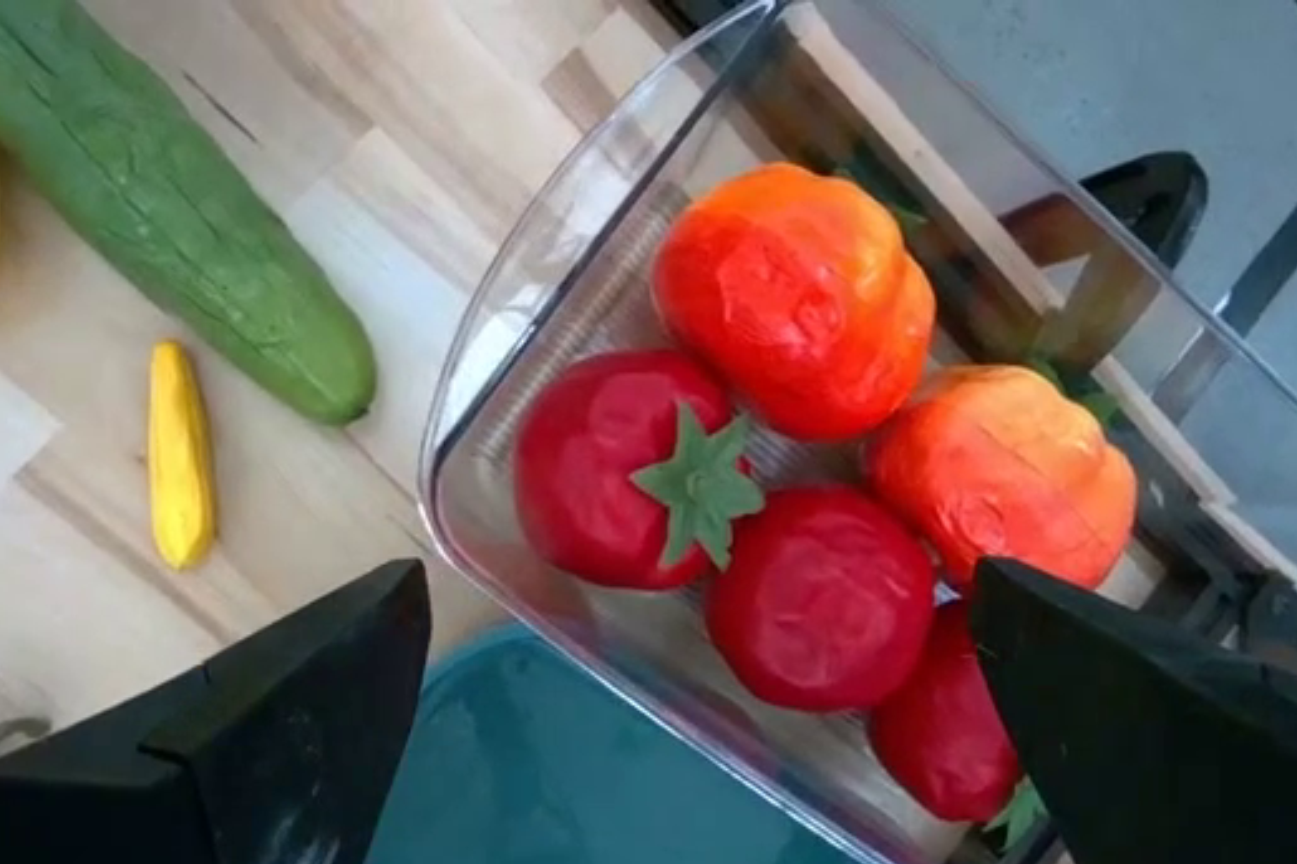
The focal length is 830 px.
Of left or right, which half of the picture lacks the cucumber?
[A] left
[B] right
[B]
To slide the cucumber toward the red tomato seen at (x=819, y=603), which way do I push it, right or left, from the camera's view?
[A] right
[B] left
[A]
